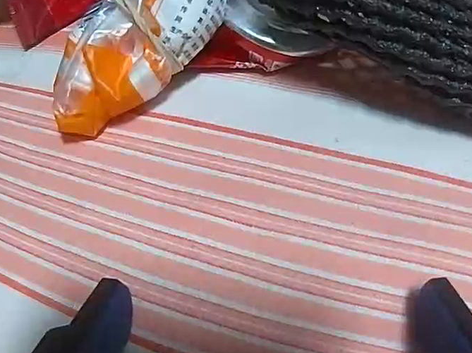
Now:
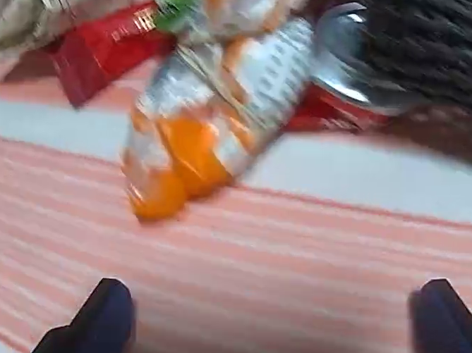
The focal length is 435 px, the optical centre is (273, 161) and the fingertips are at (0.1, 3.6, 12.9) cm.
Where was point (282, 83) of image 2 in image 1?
[194, 20]
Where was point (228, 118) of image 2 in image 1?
[144, 48]
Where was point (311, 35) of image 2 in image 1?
out of view
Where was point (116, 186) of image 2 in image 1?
[48, 111]
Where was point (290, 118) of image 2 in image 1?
[199, 53]
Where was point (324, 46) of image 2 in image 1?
out of view
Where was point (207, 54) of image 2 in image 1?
out of view
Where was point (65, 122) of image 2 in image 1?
[14, 60]
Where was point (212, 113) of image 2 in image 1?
[131, 44]
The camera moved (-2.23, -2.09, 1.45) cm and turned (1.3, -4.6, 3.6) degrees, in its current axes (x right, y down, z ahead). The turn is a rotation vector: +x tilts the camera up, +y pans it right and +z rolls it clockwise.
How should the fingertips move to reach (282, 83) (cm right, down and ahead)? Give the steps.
In image 1: (194, 20)
Lens distortion: too large to triangulate
Estimated depth ≈ 14.1 cm
Right of the camera = (x - centre x) · depth / focal length = (282 - 273) · 14.1 / 435 = 0.3 cm
Down from the camera = (y - centre y) · depth / focal length = (83 - 161) · 14.1 / 435 = -2.5 cm
Offset = (right, down, depth) - fingertips = (0.3, -2.5, 14.1) - (0.1, 3.6, 12.9) = (0.2, -6.1, 1.2) cm
Between the fingers? no
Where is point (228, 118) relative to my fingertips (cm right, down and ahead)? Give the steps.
In image 1: (144, 48)
Lens distortion: too large to triangulate
Estimated depth ≈ 13.9 cm
Right of the camera = (x - centre x) · depth / focal length = (228 - 273) · 13.9 / 435 = -1.4 cm
Down from the camera = (y - centre y) · depth / focal length = (118 - 161) · 13.9 / 435 = -1.4 cm
Offset = (right, down, depth) - fingertips = (-1.4, -1.4, 13.9) - (0.1, 3.6, 12.9) = (-1.5, -5.0, 1.0) cm
Between the fingers? no
